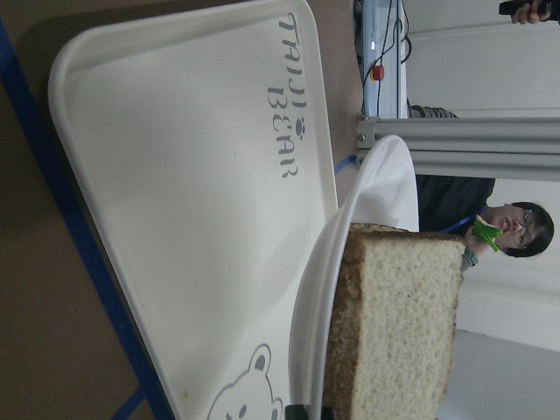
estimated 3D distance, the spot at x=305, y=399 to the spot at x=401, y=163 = 15.7 cm
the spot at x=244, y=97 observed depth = 29.8 cm
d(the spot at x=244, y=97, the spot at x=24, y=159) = 16.4 cm
